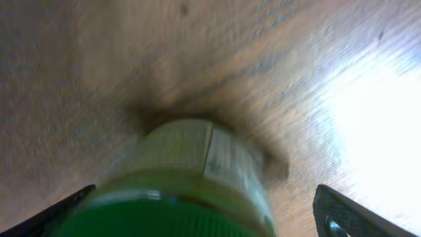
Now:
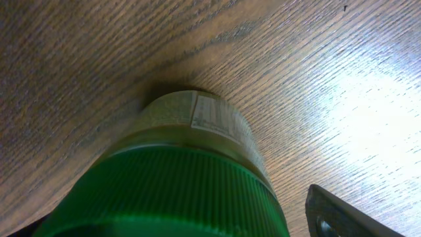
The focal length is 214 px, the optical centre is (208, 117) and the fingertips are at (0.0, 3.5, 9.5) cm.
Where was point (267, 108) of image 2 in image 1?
[294, 142]
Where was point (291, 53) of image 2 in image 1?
[320, 85]
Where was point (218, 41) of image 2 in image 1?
[240, 74]
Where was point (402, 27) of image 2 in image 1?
out of view
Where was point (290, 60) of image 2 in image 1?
[319, 92]
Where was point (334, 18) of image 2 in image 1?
[368, 47]
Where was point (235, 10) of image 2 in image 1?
[258, 43]
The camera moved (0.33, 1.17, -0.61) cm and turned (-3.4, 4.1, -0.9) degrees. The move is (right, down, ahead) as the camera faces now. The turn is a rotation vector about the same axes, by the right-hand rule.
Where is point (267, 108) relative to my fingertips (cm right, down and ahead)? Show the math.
Same point in image 1: (294, 142)
Lens distortion: small
Without the rotation = (294, 142) rotated by (3.4, -4.1, 0.9) degrees = (276, 130)
Shift in y = 130 - 108 = 22 px
Pixels from centre = 130 - 117 = 13 px
Depth = (focal length * move down - pixels from centre * move ahead) / shift = (214 * 1.17 - 13 * (-0.61)) / 22 = (250.38 - (-7.93)) / 22 = 258.31 / 22 = 11.7 cm
Right of the camera = (x - centre x) * depth / focal length = (267 - 208) * 11.7 / 214 = 3.2 cm
Down from the camera = (y - centre y) * depth / focal length = (108 - 117) * 11.7 / 214 = -0.5 cm
From the fingertips = (right, down, depth) - fingertips = (3.2, -0.5, 11.7) - (0.0, 3.5, 9.5) = (3.2, -4.0, 2.2) cm
Between the fingers? no
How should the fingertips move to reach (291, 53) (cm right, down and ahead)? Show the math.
Same point in image 1: (320, 85)
Lens distortion: small
Without the rotation = (320, 85) rotated by (3.4, -4.1, 0.9) degrees = (303, 75)
Shift in y = 75 - 53 = 22 px
Pixels from centre = 75 - 117 = -42 px
Depth = (focal length * move down - pixels from centre * move ahead) / shift = (214 * 1.17 - (-42) * (-0.61)) / 22 = (250.38 - 25.62) / 22 = 224.76 / 22 = 10.2 cm
Right of the camera = (x - centre x) * depth / focal length = (291 - 208) * 10.2 / 214 = 4.0 cm
Down from the camera = (y - centre y) * depth / focal length = (53 - 117) * 10.2 / 214 = -3.1 cm
From the fingertips = (right, down, depth) - fingertips = (4.0, -3.1, 10.2) - (0.0, 3.5, 9.5) = (4.0, -6.6, 0.7) cm
Between the fingers? no
